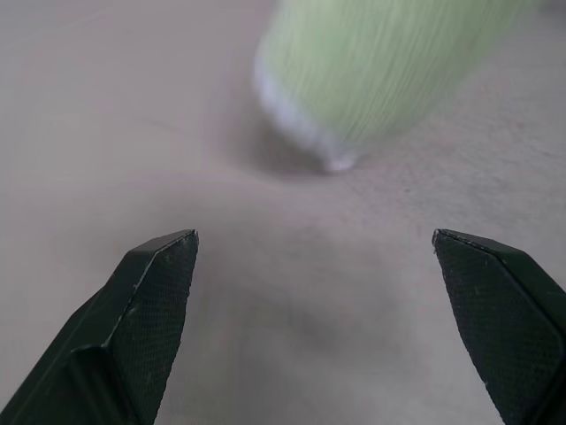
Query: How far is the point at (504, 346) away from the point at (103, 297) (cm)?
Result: 8.0 cm.
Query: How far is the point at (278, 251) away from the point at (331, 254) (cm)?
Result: 2.4 cm.
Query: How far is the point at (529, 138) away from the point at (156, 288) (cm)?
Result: 23.7 cm.
